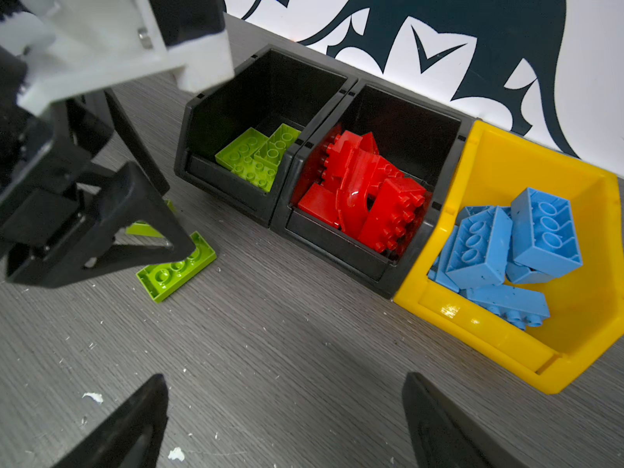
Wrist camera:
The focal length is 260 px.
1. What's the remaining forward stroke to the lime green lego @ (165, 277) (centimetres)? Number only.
13.4
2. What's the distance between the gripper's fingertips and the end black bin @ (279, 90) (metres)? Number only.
0.338
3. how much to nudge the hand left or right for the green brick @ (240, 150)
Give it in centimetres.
left: 6.3
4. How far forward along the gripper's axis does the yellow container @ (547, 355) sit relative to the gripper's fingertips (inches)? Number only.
2.5
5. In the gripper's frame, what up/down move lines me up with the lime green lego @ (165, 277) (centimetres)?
down: 5.0
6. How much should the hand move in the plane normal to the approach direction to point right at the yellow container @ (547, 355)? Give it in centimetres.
right: 17.1 / down: 5.8
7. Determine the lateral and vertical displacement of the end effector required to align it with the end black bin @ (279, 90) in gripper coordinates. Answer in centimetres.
left: 2.1 / up: 9.3
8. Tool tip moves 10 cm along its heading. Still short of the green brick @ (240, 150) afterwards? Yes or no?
Yes.
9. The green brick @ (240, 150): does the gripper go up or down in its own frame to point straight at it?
up
